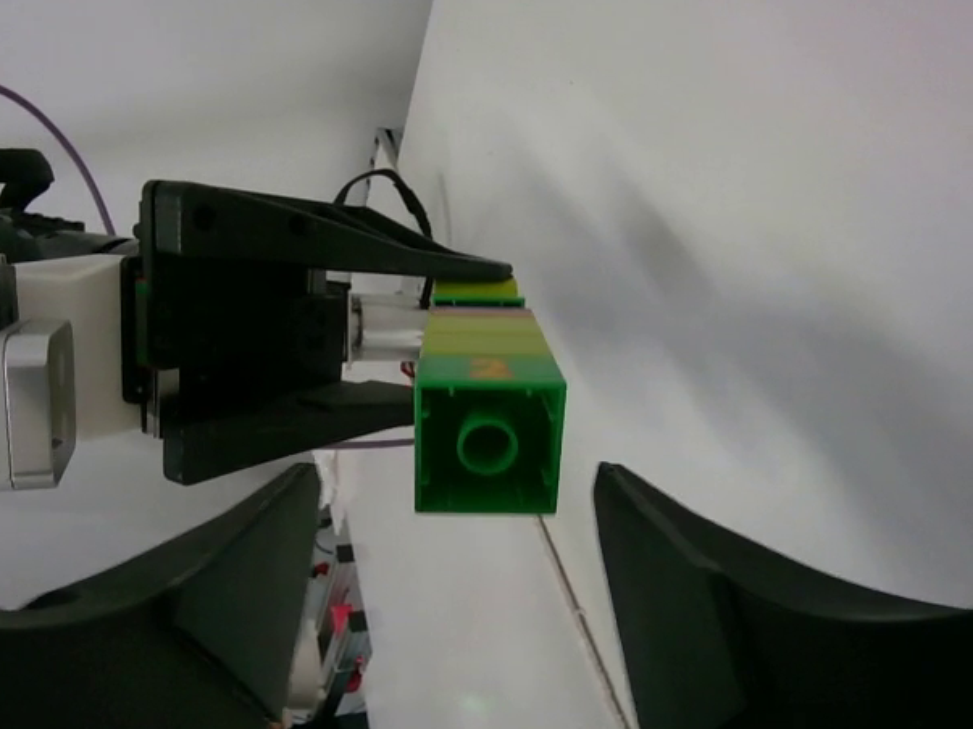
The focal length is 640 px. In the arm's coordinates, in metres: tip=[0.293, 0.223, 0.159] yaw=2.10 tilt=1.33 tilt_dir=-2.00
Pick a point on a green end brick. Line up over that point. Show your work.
Green end brick: pixel (489, 447)
Spot straight below the gripper: (909, 458)
Offset right in the image ≈ 0.023 m (as if seen from straight overhead; perspective puts the point's pixel left of the landing spot)
Offset up in the image ≈ 0.007 m
Image right, in the arm's axes = (cos(yaw), sin(yaw)) = (cos(2.10), sin(2.10)) = (-0.505, 0.863)
Image up, in the arm's axes = (-sin(yaw), cos(yaw)) = (-0.863, -0.505)
Move = offset right × image right + offset up × image up = 0.023 × (-0.505, 0.863) + 0.007 × (-0.863, -0.505) = (-0.018, 0.016) m
Target = tip + move = (0.293, 0.223) + (-0.018, 0.016) = (0.275, 0.239) m
Distance to move = √((-0.018)² + 0.016²) = 0.024 m
Lined up before the move (within 0.02 m)? 0.024 ≥ 0.02, so no
